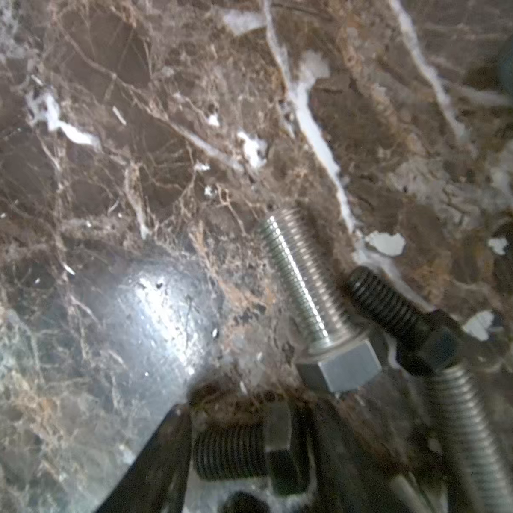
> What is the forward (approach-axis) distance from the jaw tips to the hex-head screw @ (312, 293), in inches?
~0.3 inches
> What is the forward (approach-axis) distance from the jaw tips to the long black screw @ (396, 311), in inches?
~0.2 inches
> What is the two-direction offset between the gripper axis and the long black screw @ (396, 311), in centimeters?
Right by 4.3 centimeters and up by 3.6 centimeters
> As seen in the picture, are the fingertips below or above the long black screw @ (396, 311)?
Below
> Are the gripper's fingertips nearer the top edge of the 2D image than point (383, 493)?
Yes
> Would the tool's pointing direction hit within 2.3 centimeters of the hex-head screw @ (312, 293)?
No
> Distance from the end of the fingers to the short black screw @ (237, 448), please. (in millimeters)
~9 millimeters
